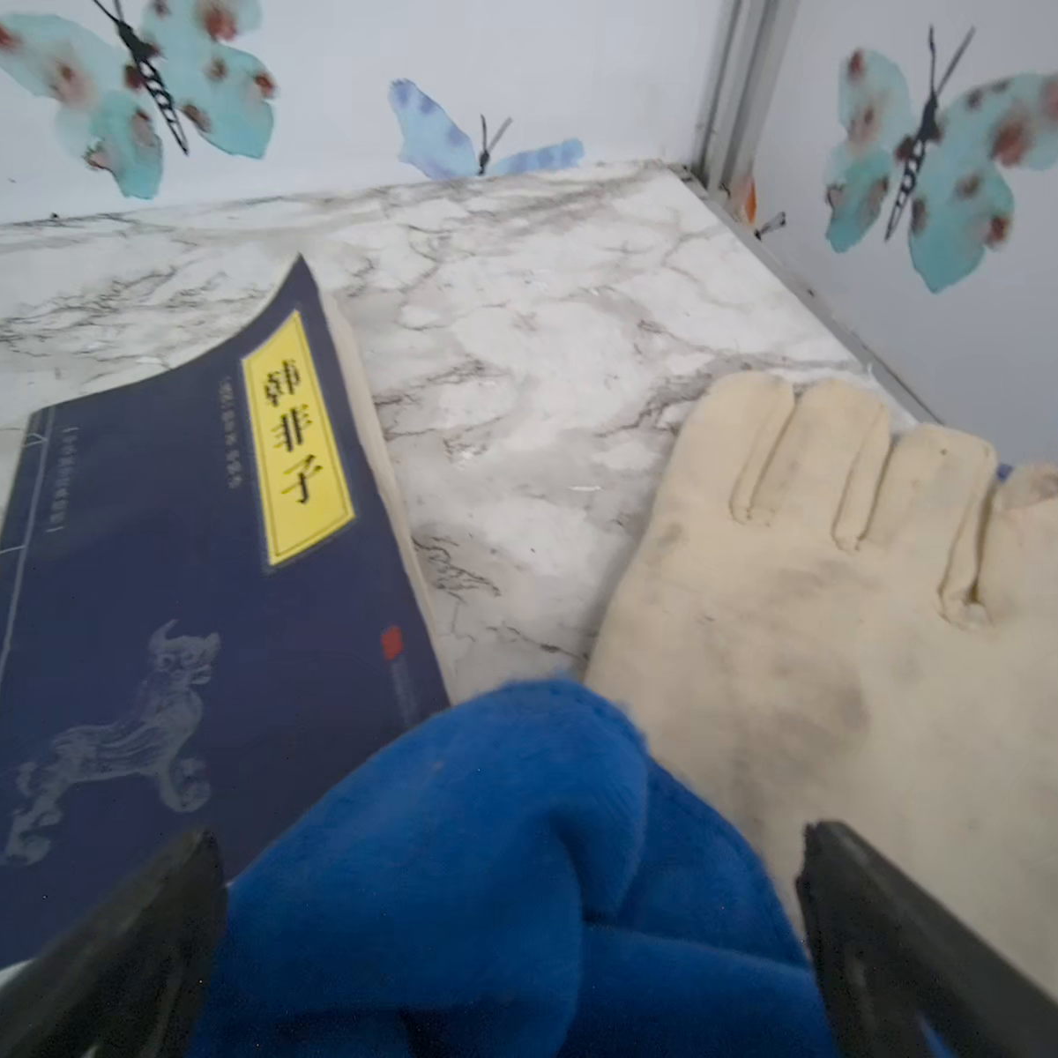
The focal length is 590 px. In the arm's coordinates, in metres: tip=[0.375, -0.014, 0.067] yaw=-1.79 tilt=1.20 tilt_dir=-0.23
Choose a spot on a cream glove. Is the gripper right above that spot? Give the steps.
Cream glove: at (883, 642)
Spot straight below the gripper: (493, 936)
Gap right in the image ≈ 0.110 m
Gap up in the image ≈ 0.064 m
Image right, in the arm's axes = (cos(yaw), sin(yaw)) = (cos(-1.79), sin(-1.79)) = (-0.217, -0.976)
Image up, in the arm's axes = (-sin(yaw), cos(yaw)) = (0.976, -0.217)
Move = gap right × image right + gap up × image up = 0.110 × (-0.217, -0.976) + 0.064 × (0.976, -0.217) = (0.039, -0.121) m
New position = tip + move = (0.375, -0.014) + (0.039, -0.121) = (0.414, -0.135) m
Length of the move = √(0.039² + (-0.121)²) = 0.127 m
Lined up (within 0.02 m)? 0.127 ≥ 0.02, so no
